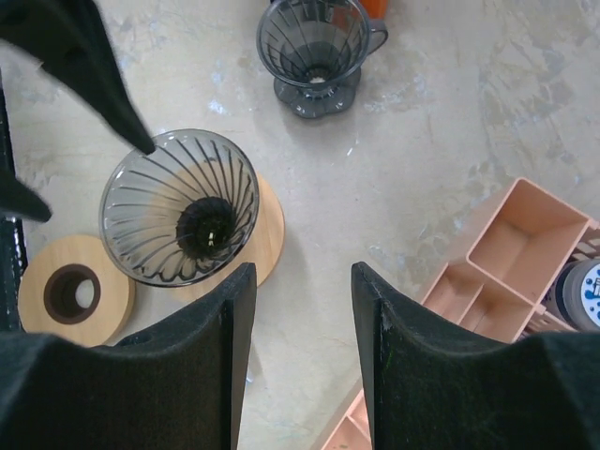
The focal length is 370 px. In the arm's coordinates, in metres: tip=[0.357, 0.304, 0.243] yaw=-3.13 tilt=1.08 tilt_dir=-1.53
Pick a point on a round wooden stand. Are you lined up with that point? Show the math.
Round wooden stand: at (263, 248)
Going straight down, the gripper lands at: (320, 287)
Offset right in the picture: about -0.042 m
Offset up in the picture: about 0.027 m
Picture right, in the arm's axes = (cos(yaw), sin(yaw)) = (cos(-3.13), sin(-3.13)) = (-1.000, -0.012)
Picture up, in the arm's axes = (-sin(yaw), cos(yaw)) = (0.012, -1.000)
Move = offset right * picture right + offset up * picture up = -0.042 * (-1.000, -0.012) + 0.027 * (0.012, -1.000) = (0.042, -0.026) m
New position = tip + move = (0.357, 0.304) + (0.042, -0.026) = (0.399, 0.278) m
Distance to move = sqrt(0.042^2 + (-0.026)^2) = 0.049 m
Lined up (within 0.02 m)? 0.049 >= 0.02, so no
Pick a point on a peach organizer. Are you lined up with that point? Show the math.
Peach organizer: at (516, 244)
Going straight down, the gripper lands at: (320, 287)
Offset right in the picture: about 0.196 m
Offset up in the picture: about 0.040 m
Picture right, in the arm's axes = (cos(yaw), sin(yaw)) = (cos(-3.13), sin(-3.13)) = (-1.000, -0.012)
Picture up, in the arm's axes = (-sin(yaw), cos(yaw)) = (0.012, -1.000)
Move = offset right * picture right + offset up * picture up = 0.196 * (-1.000, -0.012) + 0.040 * (0.012, -1.000) = (-0.196, -0.042) m
New position = tip + move = (0.357, 0.304) + (-0.196, -0.042) = (0.161, 0.262) m
Distance to move = sqrt((-0.196)^2 + (-0.042)^2) = 0.200 m
Lined up (within 0.02 m)? 0.200 >= 0.02, so no
